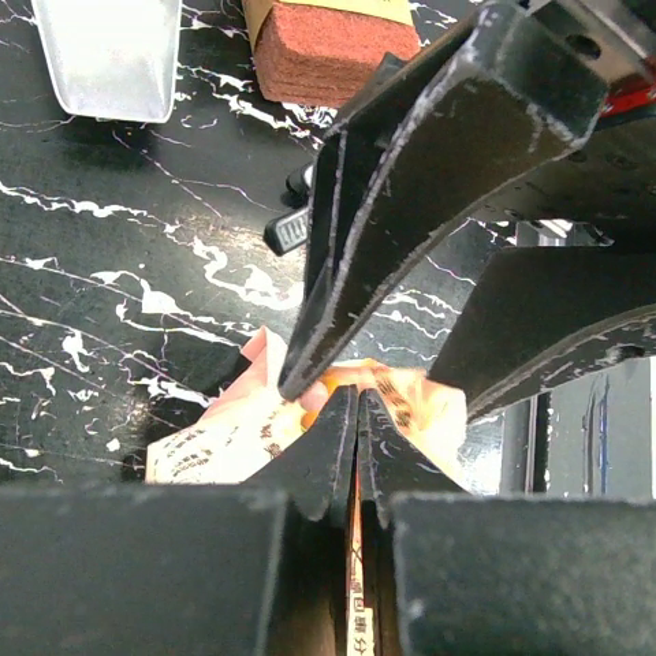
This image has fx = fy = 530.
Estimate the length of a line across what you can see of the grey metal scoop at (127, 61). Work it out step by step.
True size ≈ 6.5 cm
Endpoints: (47, 61), (176, 61)
Size in pixels = 176 − 47 = 129 px
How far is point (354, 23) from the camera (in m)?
0.33
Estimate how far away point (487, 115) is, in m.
0.08
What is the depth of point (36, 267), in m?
0.28
